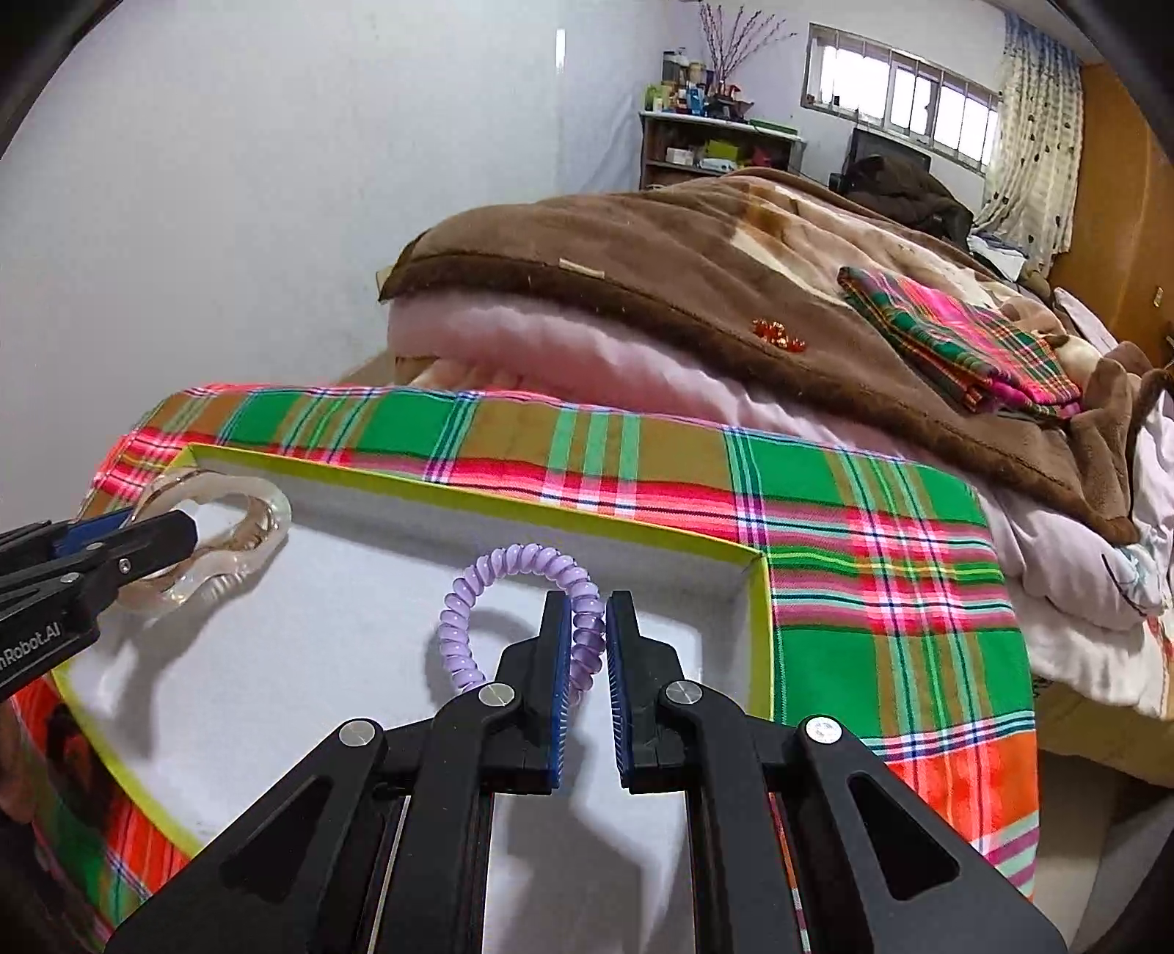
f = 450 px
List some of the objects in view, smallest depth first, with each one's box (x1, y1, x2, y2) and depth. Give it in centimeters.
white box: [56, 446, 772, 954]; 10.8 cm
red hair clip: [753, 319, 806, 353]; 36.1 cm
brown blanket: [380, 170, 1174, 544]; 41.9 cm
white box: [666, 148, 693, 167]; 165.4 cm

